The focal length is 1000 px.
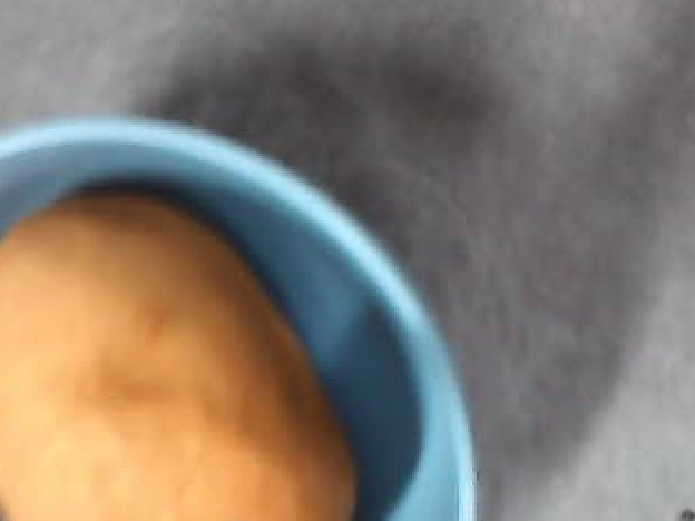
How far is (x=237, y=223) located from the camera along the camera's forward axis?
193 millimetres

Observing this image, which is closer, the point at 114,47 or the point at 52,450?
the point at 52,450

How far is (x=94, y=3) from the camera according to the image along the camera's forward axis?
0.23m

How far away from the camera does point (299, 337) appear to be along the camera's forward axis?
198 millimetres

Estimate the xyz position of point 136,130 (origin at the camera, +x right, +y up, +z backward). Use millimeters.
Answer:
(-33, 20, -167)

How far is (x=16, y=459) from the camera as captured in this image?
0.568 ft

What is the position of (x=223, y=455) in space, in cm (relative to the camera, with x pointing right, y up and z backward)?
(-2.0, -3.2, -16.7)

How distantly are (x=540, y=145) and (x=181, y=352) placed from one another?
0.09m

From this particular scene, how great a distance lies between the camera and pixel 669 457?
20.5 cm

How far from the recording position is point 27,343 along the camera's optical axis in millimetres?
171

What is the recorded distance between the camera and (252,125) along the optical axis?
220 mm

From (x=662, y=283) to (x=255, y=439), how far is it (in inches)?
3.54

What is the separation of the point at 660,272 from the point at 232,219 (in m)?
0.09

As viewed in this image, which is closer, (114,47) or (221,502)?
(221,502)

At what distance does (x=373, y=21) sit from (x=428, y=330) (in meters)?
0.08

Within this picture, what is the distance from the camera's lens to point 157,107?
8.87 inches

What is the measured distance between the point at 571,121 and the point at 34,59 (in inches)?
4.57

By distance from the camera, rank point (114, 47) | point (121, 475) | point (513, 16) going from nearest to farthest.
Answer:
point (121, 475), point (513, 16), point (114, 47)

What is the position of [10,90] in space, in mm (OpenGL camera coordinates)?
(-72, 36, -234)

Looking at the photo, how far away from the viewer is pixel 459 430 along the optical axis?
15.9 cm

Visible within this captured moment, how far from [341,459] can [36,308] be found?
0.189 feet

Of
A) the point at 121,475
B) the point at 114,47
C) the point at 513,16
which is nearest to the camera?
the point at 121,475

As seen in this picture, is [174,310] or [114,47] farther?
[114,47]
